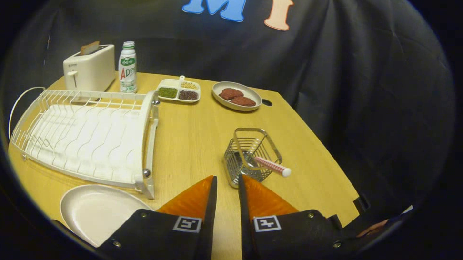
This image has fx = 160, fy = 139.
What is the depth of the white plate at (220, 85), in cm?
63.7
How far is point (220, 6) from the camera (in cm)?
62.1
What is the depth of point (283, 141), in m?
0.453
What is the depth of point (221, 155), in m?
0.344
